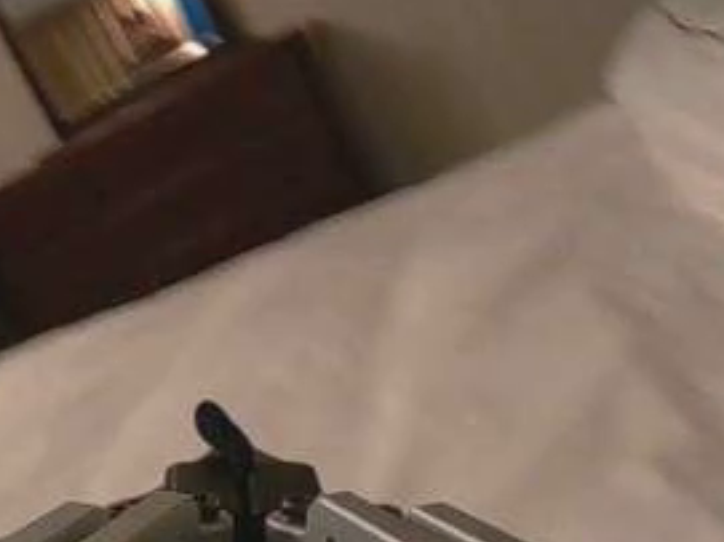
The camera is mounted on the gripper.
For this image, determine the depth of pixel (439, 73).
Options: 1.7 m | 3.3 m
3.3 m
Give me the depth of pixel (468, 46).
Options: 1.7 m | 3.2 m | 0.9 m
3.2 m
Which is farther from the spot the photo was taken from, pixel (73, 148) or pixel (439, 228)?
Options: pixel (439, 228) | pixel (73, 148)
pixel (73, 148)
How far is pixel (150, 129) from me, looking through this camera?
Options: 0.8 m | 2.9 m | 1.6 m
2.9 m
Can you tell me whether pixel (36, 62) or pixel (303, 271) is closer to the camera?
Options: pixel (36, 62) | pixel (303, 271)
pixel (303, 271)
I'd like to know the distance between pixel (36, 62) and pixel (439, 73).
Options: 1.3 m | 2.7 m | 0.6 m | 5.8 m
1.3 m
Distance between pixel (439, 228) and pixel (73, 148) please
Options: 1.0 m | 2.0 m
2.0 m
